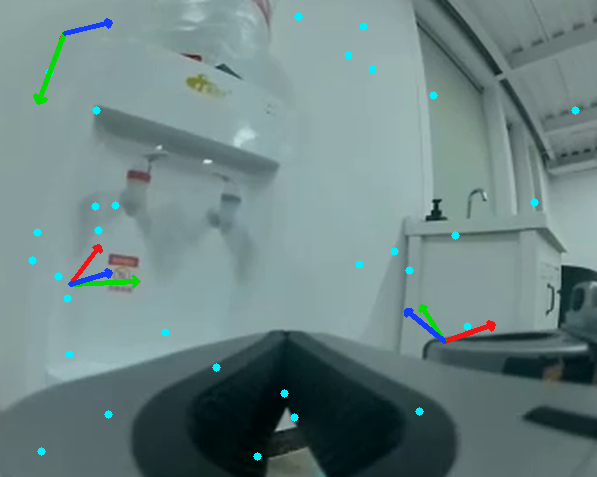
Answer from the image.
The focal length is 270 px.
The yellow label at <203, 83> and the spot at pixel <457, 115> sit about 2203 millimeters from each other.
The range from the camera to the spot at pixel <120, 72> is 235 millimeters.
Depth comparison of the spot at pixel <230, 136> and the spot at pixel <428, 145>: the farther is the spot at pixel <428, 145>.
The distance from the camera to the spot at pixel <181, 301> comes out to 317 millimeters.
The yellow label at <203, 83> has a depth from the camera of 293 millimeters.
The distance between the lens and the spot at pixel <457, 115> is 1821 millimeters.
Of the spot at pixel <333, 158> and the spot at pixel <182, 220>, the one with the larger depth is the spot at pixel <333, 158>.
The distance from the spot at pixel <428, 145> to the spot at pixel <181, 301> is 1301 millimeters.
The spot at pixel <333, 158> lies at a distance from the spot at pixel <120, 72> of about 682 millimeters.
